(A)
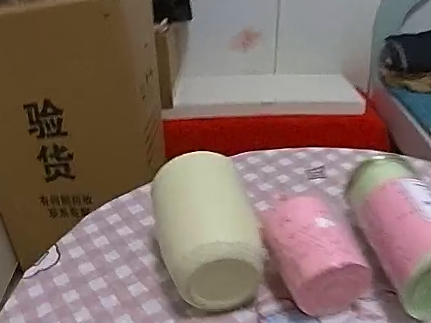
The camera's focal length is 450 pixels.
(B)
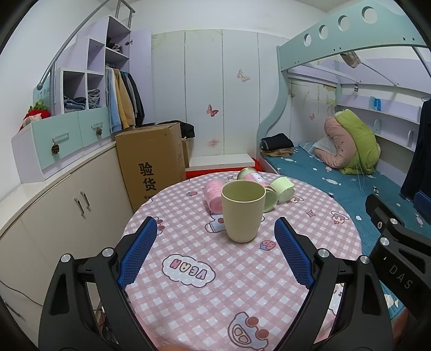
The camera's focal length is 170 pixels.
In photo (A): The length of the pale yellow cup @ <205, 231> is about 4.8 inches.
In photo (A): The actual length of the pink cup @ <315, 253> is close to 3.6 inches.
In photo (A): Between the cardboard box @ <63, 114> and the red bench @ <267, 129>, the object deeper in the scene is the red bench.
